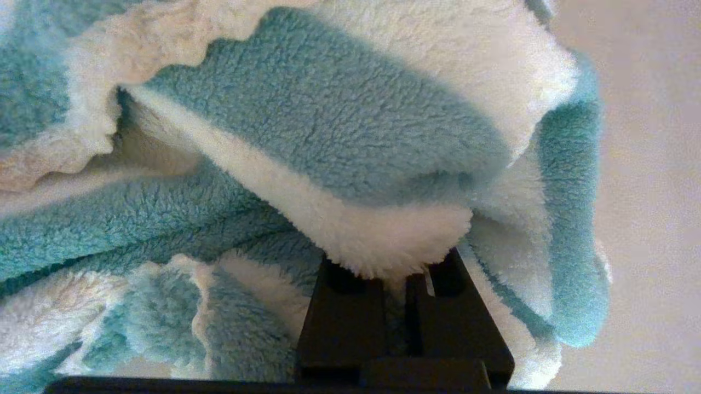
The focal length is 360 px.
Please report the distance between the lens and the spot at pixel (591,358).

Approximately 173mm.

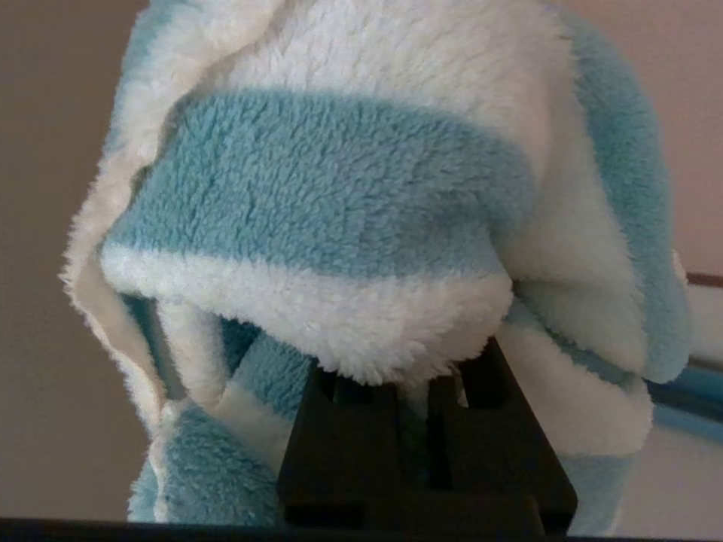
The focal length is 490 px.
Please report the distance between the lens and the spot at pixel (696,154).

Approximately 439mm.

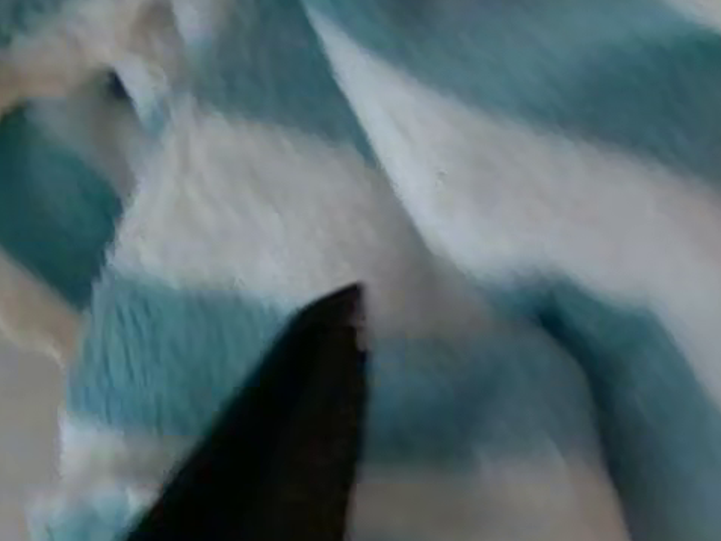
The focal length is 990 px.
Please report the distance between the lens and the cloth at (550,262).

Approximately 156mm.

